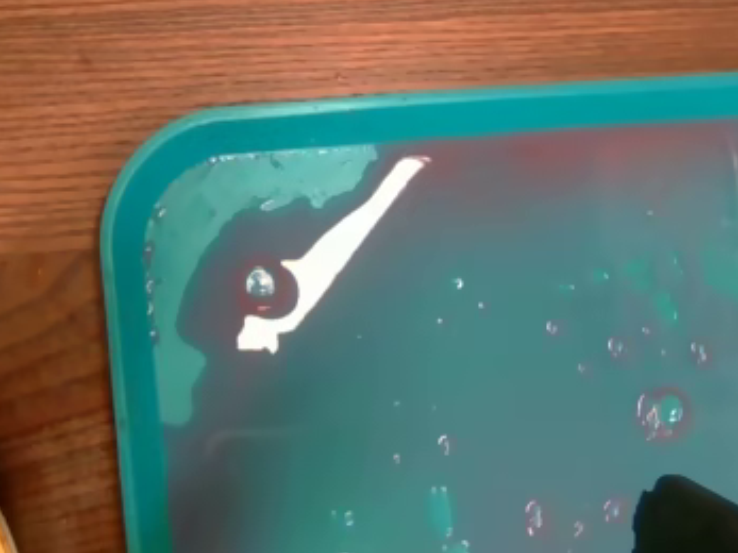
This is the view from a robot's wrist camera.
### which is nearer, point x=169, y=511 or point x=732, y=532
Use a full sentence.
Of point x=169, y=511 and point x=732, y=532, the lower depth value goes to point x=732, y=532.

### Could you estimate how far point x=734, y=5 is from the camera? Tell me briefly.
Point x=734, y=5 has a depth from the camera of 12.2 in.

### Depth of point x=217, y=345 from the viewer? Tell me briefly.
The picture puts point x=217, y=345 at a depth of 10.0 in.

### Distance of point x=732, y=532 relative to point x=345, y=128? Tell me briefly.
Straight-line distance, point x=345, y=128 to point x=732, y=532: 8.1 in.

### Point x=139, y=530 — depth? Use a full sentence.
In this image, the depth of point x=139, y=530 is roughly 9.4 in.

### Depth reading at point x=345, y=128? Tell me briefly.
Looking through the camera, point x=345, y=128 is about 10.3 in away.

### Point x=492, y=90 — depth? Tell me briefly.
Point x=492, y=90 is at a depth of 10.7 in.

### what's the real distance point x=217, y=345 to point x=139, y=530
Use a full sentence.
A straight line from point x=217, y=345 to point x=139, y=530 would be 2.8 in long.

